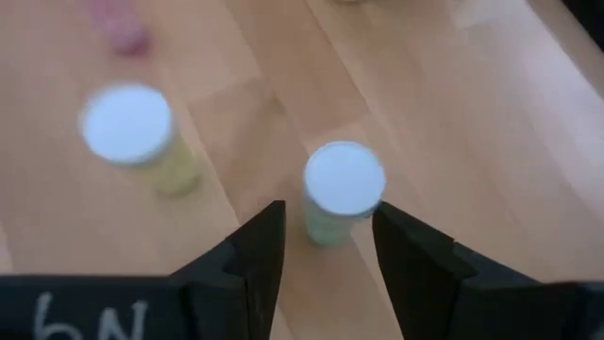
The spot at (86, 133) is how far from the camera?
Approx. 9.2 cm
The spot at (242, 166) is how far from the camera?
Approx. 16.0 cm
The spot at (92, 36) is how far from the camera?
Approx. 16.9 cm
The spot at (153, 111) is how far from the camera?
Approx. 9.6 cm
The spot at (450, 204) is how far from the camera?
Approx. 17.2 cm
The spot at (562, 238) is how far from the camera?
Approx. 17.6 cm
